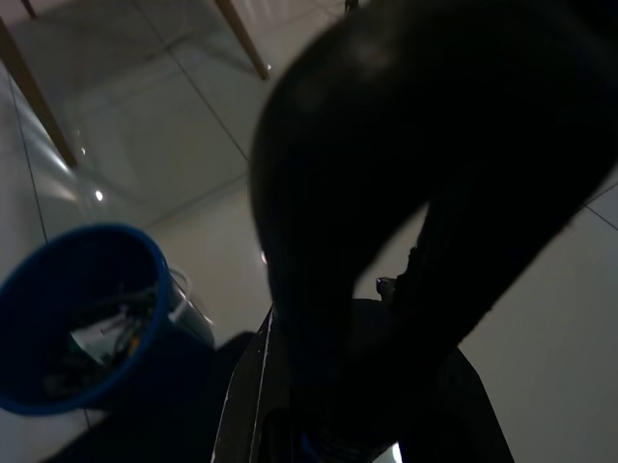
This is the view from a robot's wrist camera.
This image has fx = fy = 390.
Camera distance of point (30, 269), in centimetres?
Estimated at 62.7 cm.
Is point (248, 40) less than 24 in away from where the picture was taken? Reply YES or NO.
NO
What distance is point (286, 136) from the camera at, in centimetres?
That's 5.8 cm.
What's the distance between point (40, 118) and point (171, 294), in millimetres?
Close to 766 mm.
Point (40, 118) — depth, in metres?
It's 1.007 m away.
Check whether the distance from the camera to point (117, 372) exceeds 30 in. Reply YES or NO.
NO
